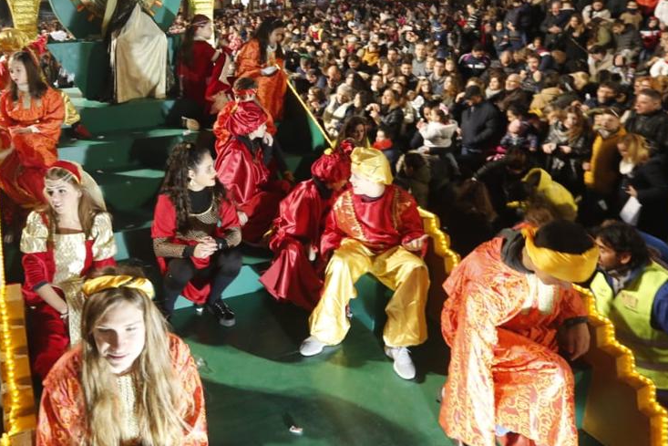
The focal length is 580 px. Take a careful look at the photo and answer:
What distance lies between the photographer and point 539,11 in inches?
440

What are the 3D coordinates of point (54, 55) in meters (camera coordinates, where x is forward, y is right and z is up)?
(6.53, -3.44, 2.06)

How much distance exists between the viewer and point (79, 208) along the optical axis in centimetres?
354

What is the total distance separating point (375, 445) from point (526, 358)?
1034mm

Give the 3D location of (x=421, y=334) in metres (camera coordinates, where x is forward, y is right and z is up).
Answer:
(4.29, 0.57, -0.75)

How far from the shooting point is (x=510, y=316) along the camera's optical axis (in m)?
3.38

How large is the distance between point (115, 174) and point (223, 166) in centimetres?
117

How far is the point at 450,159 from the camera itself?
6.79m

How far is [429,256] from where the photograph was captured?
4.59 m

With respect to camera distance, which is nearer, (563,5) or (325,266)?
(325,266)

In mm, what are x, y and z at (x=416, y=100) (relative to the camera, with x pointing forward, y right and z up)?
(7878, 1056, 1653)

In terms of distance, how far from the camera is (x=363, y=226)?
14.5 feet

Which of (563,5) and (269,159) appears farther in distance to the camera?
(563,5)

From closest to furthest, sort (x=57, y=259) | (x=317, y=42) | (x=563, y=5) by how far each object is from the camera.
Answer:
1. (x=57, y=259)
2. (x=563, y=5)
3. (x=317, y=42)

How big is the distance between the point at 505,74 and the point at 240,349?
527 cm

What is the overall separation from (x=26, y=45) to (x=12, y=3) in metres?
0.70

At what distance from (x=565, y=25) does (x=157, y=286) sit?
890 cm

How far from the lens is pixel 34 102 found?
4.98m

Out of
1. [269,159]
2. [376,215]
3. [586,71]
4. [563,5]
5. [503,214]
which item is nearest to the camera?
[376,215]

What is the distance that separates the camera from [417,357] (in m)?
4.50

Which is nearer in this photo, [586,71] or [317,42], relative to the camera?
[586,71]

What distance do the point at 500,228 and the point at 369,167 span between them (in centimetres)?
255

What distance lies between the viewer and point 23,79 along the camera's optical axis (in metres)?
4.90
